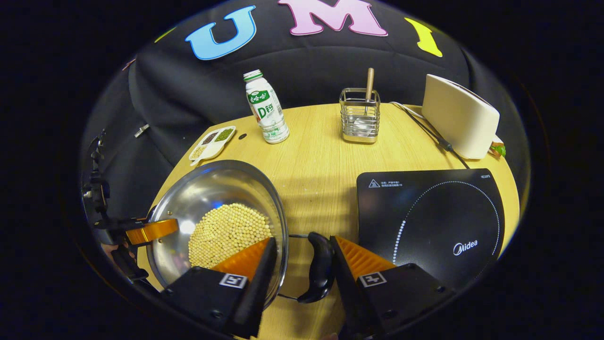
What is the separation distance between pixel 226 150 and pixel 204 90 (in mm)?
383

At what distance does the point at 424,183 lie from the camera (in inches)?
5.97

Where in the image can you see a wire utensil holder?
[360, 118]

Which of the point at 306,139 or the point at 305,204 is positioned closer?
the point at 305,204

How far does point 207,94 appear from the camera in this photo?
1.569ft

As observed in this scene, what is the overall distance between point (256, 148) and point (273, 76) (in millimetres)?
378

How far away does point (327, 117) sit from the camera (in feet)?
1.344

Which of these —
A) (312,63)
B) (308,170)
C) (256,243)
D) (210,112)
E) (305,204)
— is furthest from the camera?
(210,112)

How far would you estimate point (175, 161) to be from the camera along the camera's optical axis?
641mm

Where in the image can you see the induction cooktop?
(434, 217)

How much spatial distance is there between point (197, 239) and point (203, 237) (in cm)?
1.6

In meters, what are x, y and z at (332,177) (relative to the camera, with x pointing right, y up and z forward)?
(0.053, -0.008, 0.262)

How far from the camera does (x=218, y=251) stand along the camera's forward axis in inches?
6.36

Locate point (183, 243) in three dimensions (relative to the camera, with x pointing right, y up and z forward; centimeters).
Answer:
(-20.2, -13.5, 17.2)

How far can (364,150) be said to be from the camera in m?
0.291

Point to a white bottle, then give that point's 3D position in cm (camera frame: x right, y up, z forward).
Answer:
[266,114], at (-7.9, 15.0, 30.5)

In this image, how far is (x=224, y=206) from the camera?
215 millimetres

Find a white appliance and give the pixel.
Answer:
(459, 118)

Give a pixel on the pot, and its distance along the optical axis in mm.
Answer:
(217, 212), 209 mm

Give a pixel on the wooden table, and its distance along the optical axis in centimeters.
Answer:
(321, 160), 29.8 centimeters

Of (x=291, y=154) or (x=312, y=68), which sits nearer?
(x=291, y=154)

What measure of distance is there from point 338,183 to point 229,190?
17.7 centimetres

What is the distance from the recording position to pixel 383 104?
424mm
